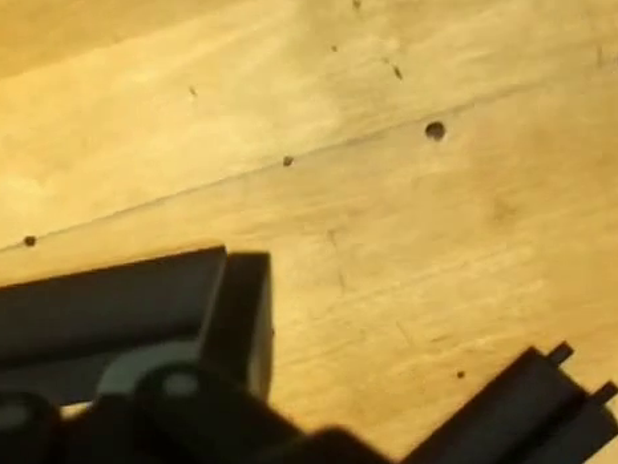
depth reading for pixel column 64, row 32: 0.427m.
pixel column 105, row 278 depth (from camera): 0.478m.
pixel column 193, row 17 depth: 0.423m.
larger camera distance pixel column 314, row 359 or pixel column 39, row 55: Pixel column 314, row 359.
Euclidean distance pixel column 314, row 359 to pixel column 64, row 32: 0.201m.
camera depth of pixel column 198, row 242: 0.472m.
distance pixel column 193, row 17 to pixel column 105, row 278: 0.136m.
